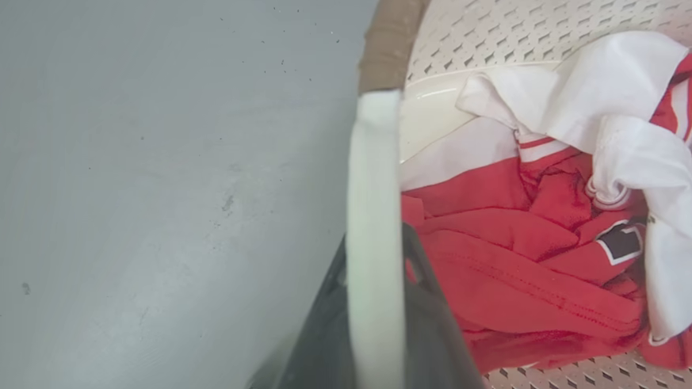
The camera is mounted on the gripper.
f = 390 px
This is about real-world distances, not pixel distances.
* **line length the spot at pixel (689,327) to the spot at pixel (549,112):** 16 centimeters
* **the spot at pixel (196,230) observed depth:** 44 centimeters
* **the spot at pixel (514,268) vs the spot at pixel (468,165) farther:** The spot at pixel (468,165)
* **the spot at pixel (485,164) depth value:** 25 centimeters
* **the spot at pixel (549,112) z-depth:** 23 centimeters
